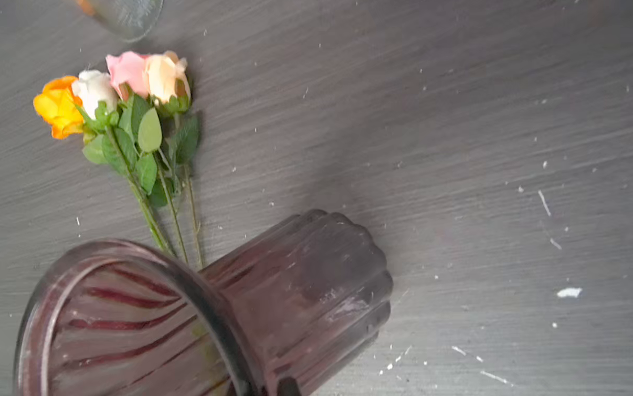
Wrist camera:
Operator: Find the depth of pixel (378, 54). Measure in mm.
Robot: about 315 mm
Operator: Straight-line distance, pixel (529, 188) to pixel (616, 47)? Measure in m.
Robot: about 0.101 m
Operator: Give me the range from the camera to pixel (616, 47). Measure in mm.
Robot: about 268 mm
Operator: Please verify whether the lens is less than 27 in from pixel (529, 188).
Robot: yes
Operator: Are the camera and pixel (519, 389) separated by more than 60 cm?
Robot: no
